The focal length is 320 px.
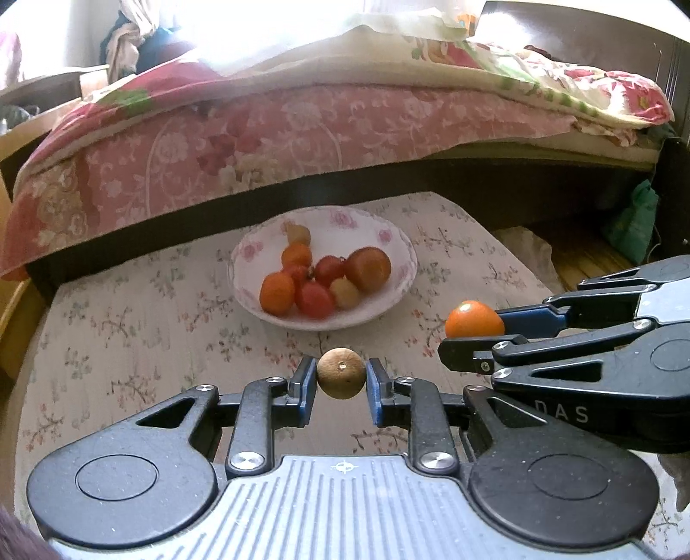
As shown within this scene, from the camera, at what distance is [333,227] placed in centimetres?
37.2

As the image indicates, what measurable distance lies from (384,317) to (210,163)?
0.876 ft

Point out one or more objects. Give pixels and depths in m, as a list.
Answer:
- bed (302, 129): 0.360 m
- small brown round fruit (341, 379): 0.143 m
- white floral bowl (401, 259): 0.319 m
- flower-patterned desk (142, 319): 0.289 m
- orange fruit (473, 320): 0.166 m

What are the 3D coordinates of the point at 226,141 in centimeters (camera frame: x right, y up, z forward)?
(-14.0, 17.8, 33.5)

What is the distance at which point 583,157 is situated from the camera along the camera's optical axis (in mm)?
567

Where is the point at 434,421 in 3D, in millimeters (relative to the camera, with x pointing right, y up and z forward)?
(24, -35, 79)

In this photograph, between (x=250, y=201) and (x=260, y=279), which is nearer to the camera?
(x=260, y=279)

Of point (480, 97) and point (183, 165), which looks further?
point (480, 97)

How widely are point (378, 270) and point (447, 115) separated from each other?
0.291 m

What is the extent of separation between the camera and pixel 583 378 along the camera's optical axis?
3.17 inches

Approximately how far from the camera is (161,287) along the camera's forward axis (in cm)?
32.4

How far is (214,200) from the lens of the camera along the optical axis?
1.189 ft

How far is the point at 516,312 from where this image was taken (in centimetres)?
16.4

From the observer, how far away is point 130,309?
0.298 m

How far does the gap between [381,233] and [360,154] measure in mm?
126

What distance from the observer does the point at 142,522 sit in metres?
0.037

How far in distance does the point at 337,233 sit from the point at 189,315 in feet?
0.615

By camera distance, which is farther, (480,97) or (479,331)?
(480,97)
